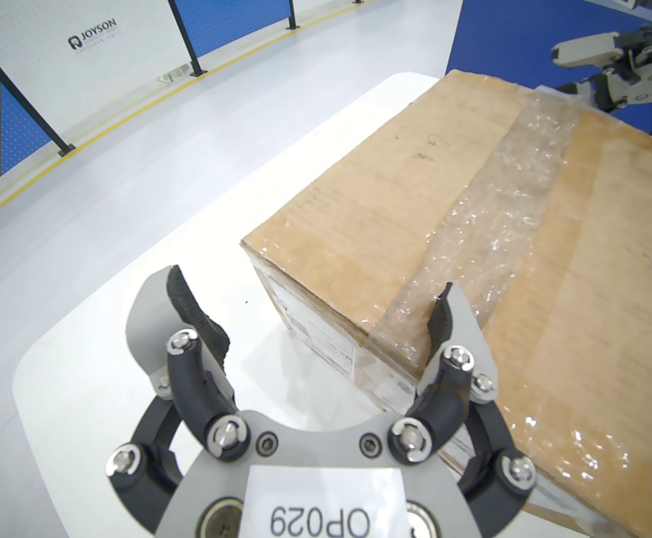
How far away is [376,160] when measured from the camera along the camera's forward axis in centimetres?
18.1

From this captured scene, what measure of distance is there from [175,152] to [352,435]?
2.06m

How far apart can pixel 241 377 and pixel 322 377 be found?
88mm

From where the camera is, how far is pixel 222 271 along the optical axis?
33.5cm

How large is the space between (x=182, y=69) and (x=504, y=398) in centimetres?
318.1

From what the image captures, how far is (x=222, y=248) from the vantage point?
356 mm

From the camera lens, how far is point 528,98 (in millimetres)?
216

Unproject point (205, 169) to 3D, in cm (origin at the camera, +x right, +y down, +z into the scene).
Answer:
(-69.8, -66.1, 150.5)

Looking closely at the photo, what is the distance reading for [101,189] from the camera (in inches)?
59.56

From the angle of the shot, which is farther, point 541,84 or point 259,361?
point 541,84

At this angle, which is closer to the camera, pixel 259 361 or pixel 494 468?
pixel 494 468

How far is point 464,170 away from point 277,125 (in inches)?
72.68

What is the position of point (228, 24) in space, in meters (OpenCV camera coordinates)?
(-0.865, -2.448, 2.212)

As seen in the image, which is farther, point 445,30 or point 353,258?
point 445,30

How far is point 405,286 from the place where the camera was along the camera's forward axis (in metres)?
0.13

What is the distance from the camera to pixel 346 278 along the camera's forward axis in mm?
130

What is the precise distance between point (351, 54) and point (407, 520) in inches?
120.52

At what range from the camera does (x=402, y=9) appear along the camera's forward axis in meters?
2.87

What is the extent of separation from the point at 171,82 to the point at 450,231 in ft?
10.08

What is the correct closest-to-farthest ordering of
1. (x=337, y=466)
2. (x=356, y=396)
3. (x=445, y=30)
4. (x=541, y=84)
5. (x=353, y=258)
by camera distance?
(x=337, y=466), (x=353, y=258), (x=356, y=396), (x=541, y=84), (x=445, y=30)

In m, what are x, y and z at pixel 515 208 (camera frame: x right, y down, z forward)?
(0.128, -0.043, 0.152)

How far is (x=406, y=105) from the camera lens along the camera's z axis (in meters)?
0.52

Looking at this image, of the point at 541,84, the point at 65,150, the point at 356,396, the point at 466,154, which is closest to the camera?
the point at 466,154
